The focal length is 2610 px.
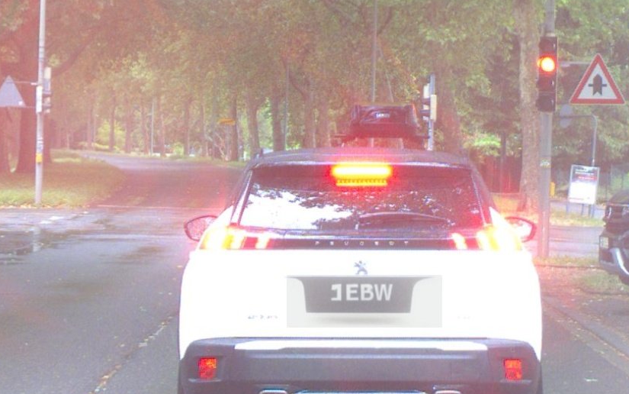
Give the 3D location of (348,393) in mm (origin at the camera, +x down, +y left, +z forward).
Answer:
(893, -156, 11986)

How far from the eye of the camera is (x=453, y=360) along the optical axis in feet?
38.8

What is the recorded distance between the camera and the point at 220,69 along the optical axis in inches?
472

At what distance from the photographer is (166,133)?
12033mm

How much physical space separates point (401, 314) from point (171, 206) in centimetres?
117

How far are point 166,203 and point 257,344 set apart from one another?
77 centimetres

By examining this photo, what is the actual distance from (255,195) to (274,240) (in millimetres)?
256

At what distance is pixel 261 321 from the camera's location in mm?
12023

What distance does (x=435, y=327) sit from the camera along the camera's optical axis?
39.2 ft

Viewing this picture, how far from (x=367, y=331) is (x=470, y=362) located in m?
0.49

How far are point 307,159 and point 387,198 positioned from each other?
580 mm

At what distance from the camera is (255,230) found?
1214cm

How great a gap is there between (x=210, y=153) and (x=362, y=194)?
2.37 ft

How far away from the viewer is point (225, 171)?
12.0 m

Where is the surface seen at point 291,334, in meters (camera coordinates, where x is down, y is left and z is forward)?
(0.63, 0.10, 11.97)

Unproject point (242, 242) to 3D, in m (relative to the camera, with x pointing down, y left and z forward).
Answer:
(0.21, 0.33, 12.14)

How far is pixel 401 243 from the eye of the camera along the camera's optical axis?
39.4ft

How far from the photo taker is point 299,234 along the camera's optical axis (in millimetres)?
12065
